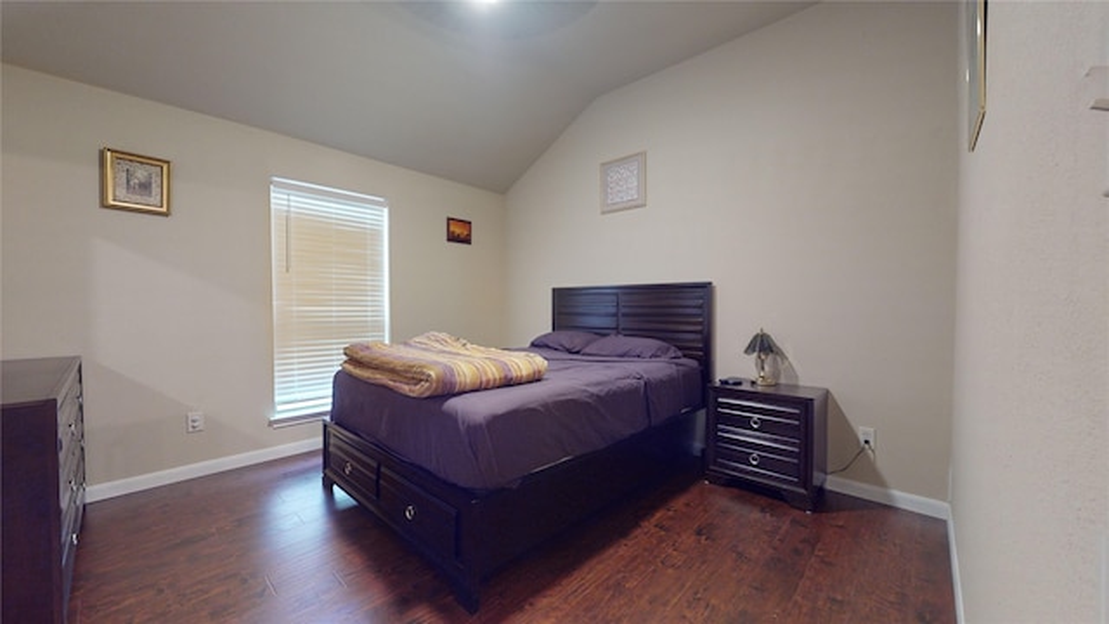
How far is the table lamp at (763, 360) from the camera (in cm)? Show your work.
Edge pixels: (755, 332), (777, 383)
Actual span: about 35.4 cm
Span in the image = sqrt((777 - 755)^2 + (383 - 332)^2) = 56 px
Focal length: about 420 px
Depth = focal length * actual span / span in the image = 420 * 35.4 / 56 = 265.5 cm
